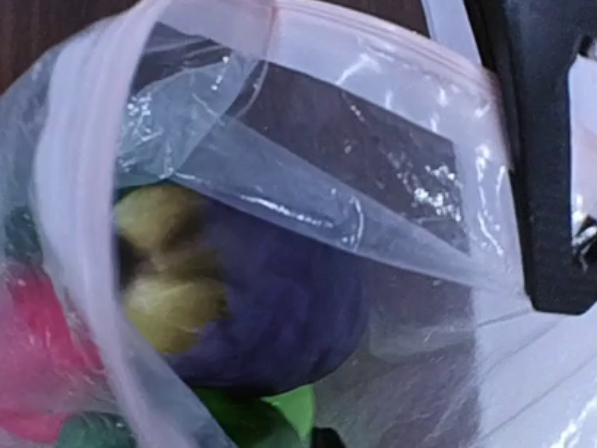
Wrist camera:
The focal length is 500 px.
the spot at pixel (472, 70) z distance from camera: 8.7 cm
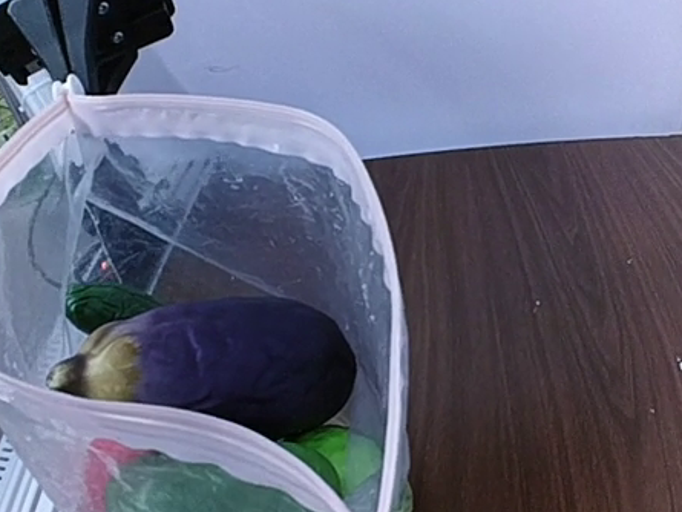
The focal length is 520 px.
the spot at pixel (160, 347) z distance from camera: 14.2 cm
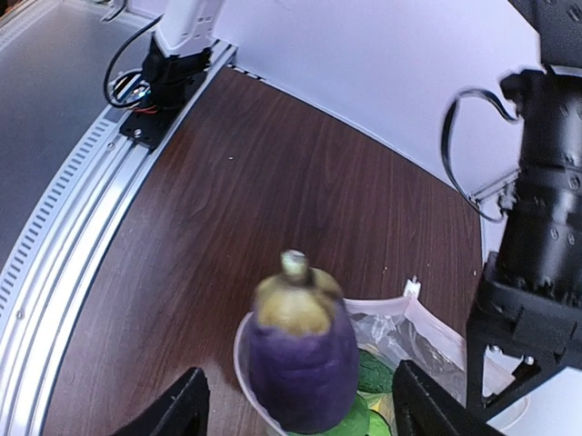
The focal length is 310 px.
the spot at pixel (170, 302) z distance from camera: 35.9 cm
